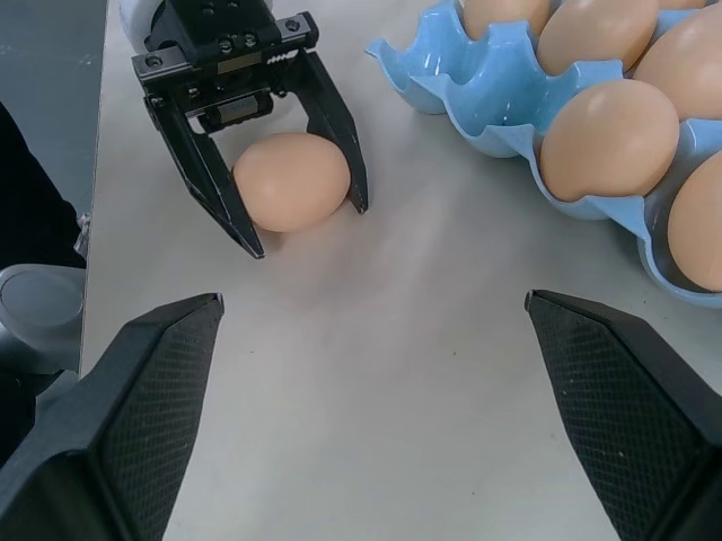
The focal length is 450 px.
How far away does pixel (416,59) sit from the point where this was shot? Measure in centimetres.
21.4 cm
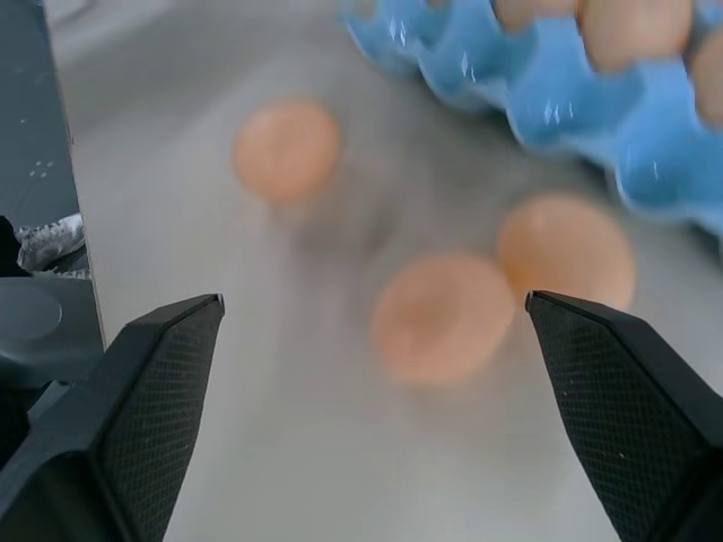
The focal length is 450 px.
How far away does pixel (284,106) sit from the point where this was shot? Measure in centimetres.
19.0 cm
